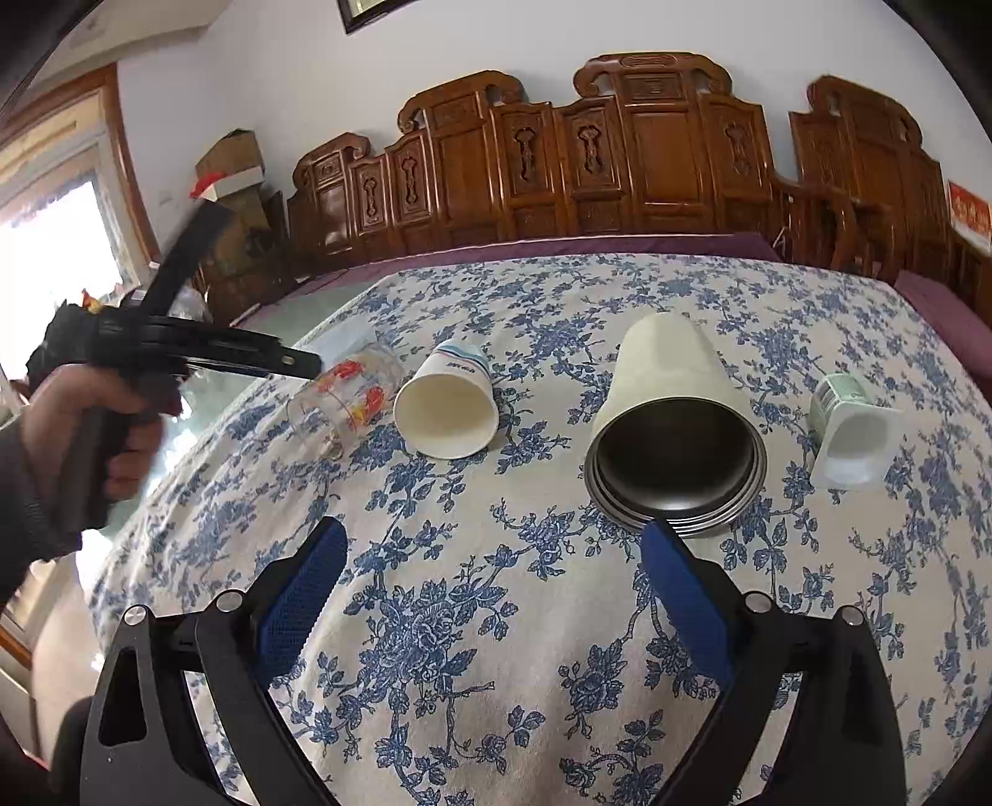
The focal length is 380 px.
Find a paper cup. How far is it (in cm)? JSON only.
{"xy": [446, 412], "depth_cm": 26.3}
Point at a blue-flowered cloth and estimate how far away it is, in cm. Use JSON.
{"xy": [494, 650], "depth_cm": 16.3}
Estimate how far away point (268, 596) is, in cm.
7.2
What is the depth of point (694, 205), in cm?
92.7
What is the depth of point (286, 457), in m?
0.33
